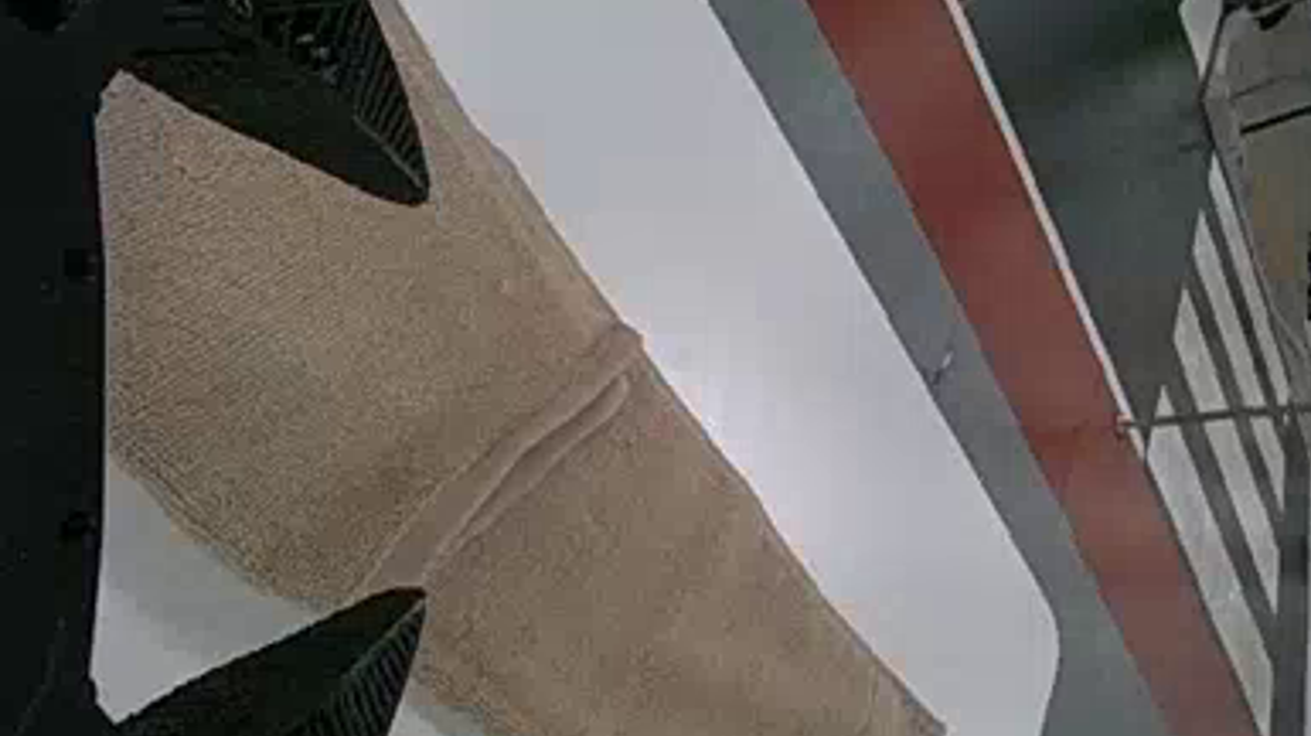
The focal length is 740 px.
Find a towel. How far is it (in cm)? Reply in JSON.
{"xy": [400, 414], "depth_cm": 26.4}
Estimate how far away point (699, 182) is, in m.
0.404
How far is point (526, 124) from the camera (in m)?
0.332
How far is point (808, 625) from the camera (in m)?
0.405
